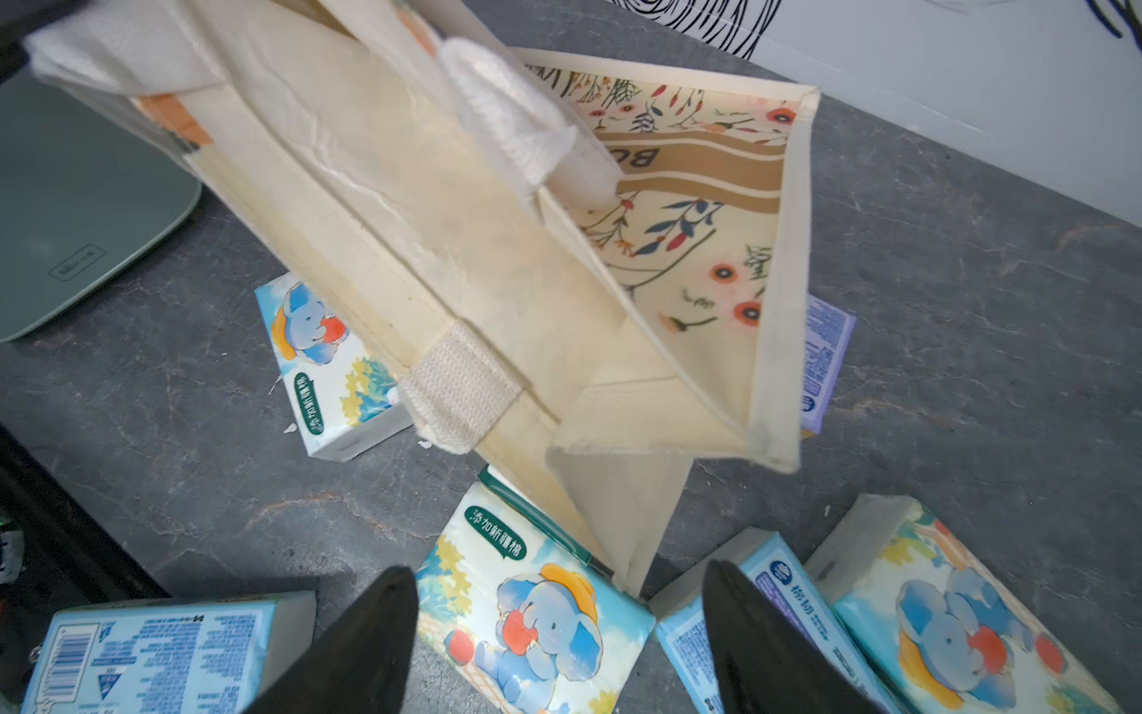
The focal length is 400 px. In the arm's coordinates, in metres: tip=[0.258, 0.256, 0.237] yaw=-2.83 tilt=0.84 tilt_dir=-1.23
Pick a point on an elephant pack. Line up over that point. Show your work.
Elephant pack: pixel (530, 611)
Where the gripper would land: (569, 547)
Offset right in the picture: about -0.024 m
Offset up in the picture: about -0.033 m
Picture right, in the arm's axes = (cos(yaw), sin(yaw)) = (cos(-2.83), sin(-2.83)) = (-0.952, -0.307)
Picture up, in the arm's axes = (-sin(yaw), cos(yaw)) = (0.307, -0.952)
Move = offset right * picture right + offset up * picture up = -0.024 * (-0.952, -0.307) + (-0.033) * (0.307, -0.952) = (0.013, 0.039) m
New position = tip + move = (0.258, 0.256) + (0.013, 0.039) = (0.271, 0.295) m
Distance to move = sqrt(0.013^2 + 0.039^2) = 0.041 m
Lined up before moving (within 0.02 m)? 0.041 >= 0.02, so no
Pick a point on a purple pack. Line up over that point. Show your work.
Purple pack: pixel (825, 358)
Where the gripper would land: (569, 547)
Offset right in the picture: about 0.180 m
Offset up in the picture: about 0.116 m
Picture right, in the arm's axes = (cos(yaw), sin(yaw)) = (cos(-2.83), sin(-2.83)) = (-0.952, -0.307)
Picture up, in the arm's axes = (-sin(yaw), cos(yaw)) = (0.307, -0.952)
Move = offset right * picture right + offset up * picture up = 0.180 * (-0.952, -0.307) + 0.116 * (0.307, -0.952) = (-0.136, -0.166) m
New position = tip + move = (0.258, 0.256) + (-0.136, -0.166) = (0.122, 0.090) m
Distance to move = sqrt((-0.136)^2 + (-0.166)^2) = 0.215 m
Lined up before moving (within 0.02 m)? 0.215 >= 0.02, so no
